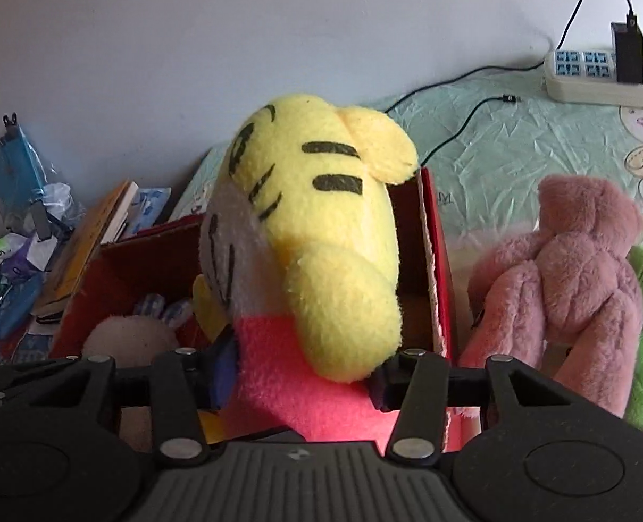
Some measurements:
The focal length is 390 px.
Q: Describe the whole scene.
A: A black gripper is reaching toward a plush toy at a red box, against a pale wall. To the right, a pink plush sits near a green surface with a white power strip and black cables on it. On the left is a clutter of books, packages and other items.
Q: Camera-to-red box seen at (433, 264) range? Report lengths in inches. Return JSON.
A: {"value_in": 7.1}
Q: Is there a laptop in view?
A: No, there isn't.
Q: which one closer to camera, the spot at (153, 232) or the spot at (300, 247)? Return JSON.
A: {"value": "spot at (300, 247)"}
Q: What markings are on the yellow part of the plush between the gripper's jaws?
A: It has short dark stripes.
